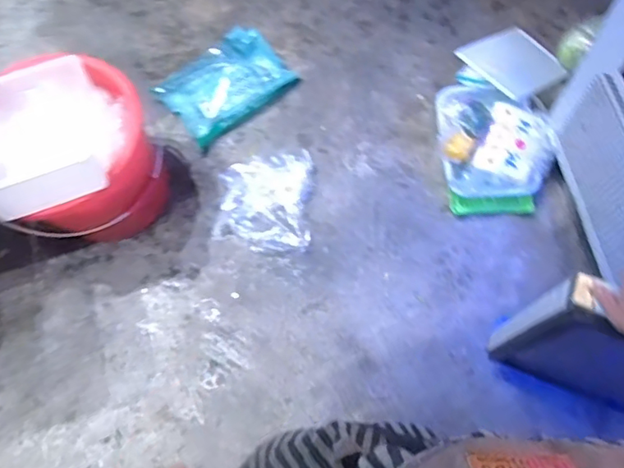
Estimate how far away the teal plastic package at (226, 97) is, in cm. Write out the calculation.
Opposite edges: (180, 120), (273, 49)
Real size ≈ 32.4 cm
Size in the image = √((273 - 180)² + (120 - 49)²) = 117 px
Focal length ≈ 540 px
Distance = focal length × real size / size in the image = 540 × 32.4 / 117 = 149.5 cm
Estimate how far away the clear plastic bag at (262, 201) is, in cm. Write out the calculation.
Opposite edges: (270, 155), (270, 254)
Real size ≈ 25.7 cm
Size in the image = 254 - 155 = 99 px
Distance = focal length × real size / size in the image = 540 × 25.7 / 99 = 140.2 cm
